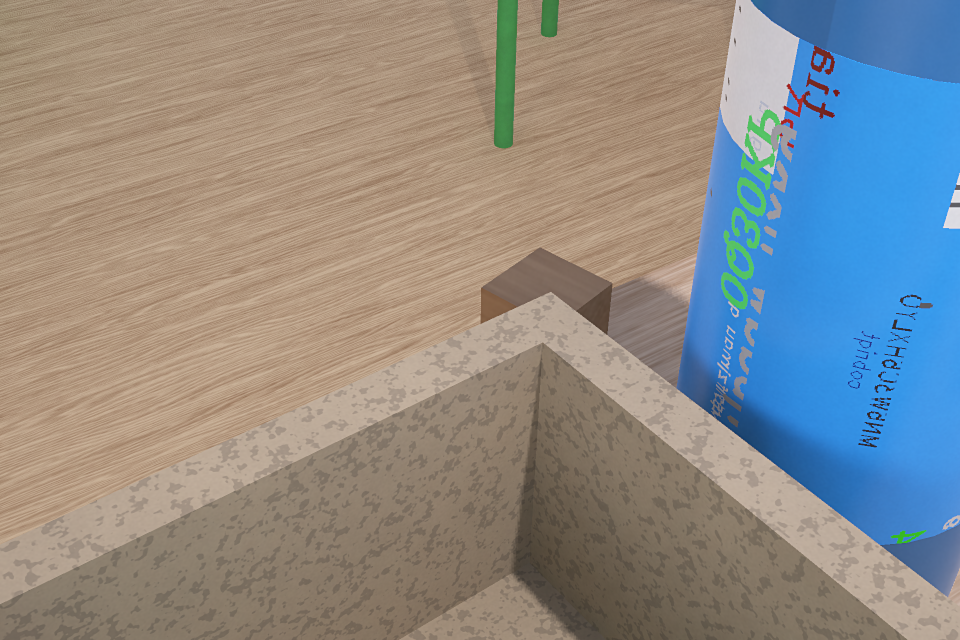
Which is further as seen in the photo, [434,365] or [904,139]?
[434,365]

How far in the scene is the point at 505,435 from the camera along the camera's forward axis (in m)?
0.271

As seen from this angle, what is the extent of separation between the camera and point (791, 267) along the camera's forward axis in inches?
9.12

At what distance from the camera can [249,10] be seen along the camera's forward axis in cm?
213.8

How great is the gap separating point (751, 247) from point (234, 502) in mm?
111

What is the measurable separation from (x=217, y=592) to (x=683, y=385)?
4.52 inches

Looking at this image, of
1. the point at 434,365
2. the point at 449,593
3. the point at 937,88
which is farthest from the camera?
the point at 449,593

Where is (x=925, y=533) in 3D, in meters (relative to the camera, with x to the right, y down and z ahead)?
(0.097, 0.046, 0.265)

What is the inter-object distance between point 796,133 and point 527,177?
1511mm

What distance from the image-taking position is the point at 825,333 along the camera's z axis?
234 mm

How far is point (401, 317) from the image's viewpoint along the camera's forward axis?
146.6 cm

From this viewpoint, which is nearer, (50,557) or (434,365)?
(50,557)

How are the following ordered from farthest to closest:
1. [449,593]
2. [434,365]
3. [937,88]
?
[449,593]
[434,365]
[937,88]

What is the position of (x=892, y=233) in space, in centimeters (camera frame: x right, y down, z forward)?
(7.3, -1.5, 21.6)

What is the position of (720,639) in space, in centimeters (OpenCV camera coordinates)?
(4.9, 6.5, 24.8)

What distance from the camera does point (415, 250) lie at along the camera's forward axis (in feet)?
5.170

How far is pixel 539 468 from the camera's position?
28.4 cm

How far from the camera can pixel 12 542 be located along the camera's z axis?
8.50 inches

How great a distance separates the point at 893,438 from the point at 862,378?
0.056 feet

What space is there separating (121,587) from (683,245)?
1.419 meters

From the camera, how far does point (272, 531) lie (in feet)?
0.784

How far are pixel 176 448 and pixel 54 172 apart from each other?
2.008 feet

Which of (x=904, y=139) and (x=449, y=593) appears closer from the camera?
(x=904, y=139)
